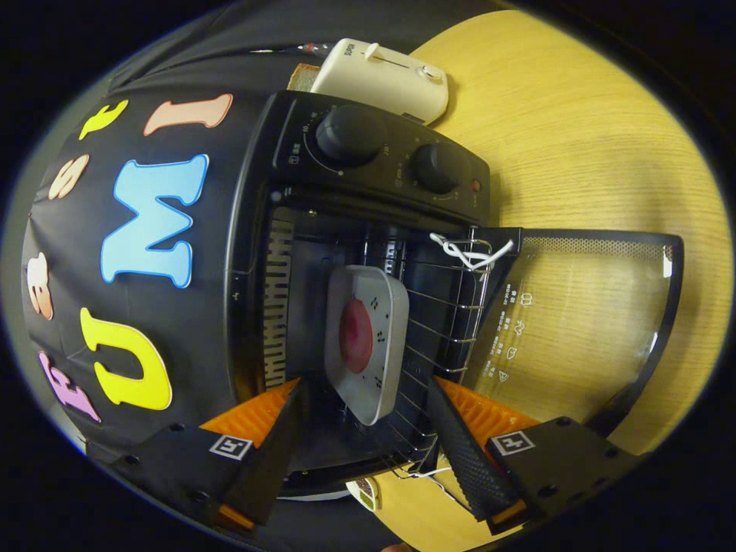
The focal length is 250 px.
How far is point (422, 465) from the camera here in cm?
15.5

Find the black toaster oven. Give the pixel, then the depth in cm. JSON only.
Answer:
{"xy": [379, 154], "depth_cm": 11.0}

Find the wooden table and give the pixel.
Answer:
[579, 138]

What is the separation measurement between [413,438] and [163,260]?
0.603m

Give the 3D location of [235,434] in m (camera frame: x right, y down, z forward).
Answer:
(-0.052, 0.069, 0.068)

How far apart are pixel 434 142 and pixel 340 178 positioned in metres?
0.070

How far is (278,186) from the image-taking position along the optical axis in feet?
0.320

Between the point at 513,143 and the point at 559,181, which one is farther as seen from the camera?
the point at 513,143

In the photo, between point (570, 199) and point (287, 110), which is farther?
point (570, 199)

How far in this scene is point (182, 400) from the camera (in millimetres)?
425

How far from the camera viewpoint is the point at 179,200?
1.439 ft

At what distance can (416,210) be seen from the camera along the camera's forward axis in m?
0.131

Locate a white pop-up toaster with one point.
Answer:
(382, 77)

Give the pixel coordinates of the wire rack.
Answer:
(446, 325)

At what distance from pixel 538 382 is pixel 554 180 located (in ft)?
0.534

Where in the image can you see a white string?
(483, 260)

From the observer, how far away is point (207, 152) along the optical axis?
45.3 centimetres

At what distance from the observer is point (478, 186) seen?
0.143 metres

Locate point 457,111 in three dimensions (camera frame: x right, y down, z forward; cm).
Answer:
(9.7, -21.0, 20.7)

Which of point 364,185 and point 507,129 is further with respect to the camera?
point 507,129

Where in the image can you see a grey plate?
[389, 307]

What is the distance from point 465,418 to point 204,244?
22.86 inches

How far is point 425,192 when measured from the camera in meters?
0.126
